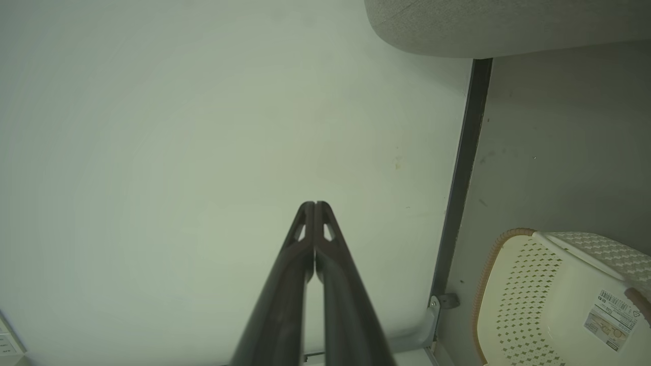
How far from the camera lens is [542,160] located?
1.547 ft

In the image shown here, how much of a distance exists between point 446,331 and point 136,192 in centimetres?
101.5

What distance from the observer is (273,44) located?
1.553 feet

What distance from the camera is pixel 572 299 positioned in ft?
1.41

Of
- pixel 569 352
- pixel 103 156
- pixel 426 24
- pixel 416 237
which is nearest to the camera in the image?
pixel 426 24

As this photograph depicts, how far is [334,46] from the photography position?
48.9 centimetres

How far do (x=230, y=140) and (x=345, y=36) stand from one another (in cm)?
32.1

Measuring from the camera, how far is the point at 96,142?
49.3 centimetres

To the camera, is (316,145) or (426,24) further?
(316,145)

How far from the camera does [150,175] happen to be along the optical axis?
0.54 m

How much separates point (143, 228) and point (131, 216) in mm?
38

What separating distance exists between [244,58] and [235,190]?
0.940 ft

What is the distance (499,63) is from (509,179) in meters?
0.26

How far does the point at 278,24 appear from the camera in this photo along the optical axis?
460 mm

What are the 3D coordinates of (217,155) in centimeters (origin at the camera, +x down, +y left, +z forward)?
(-10.5, 24.5, 55.1)

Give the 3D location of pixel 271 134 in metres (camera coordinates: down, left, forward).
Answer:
(-0.152, 0.124, 0.548)

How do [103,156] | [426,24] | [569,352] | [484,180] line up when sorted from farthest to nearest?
[484,180], [103,156], [569,352], [426,24]

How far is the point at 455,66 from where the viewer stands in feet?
1.77

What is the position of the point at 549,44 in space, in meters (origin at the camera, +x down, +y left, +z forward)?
(-0.195, -0.276, 0.286)

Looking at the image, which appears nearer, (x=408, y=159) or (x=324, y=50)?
(x=324, y=50)

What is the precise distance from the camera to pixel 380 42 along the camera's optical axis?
0.50 meters

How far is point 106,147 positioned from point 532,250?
858 millimetres

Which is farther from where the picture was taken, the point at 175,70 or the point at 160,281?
the point at 160,281
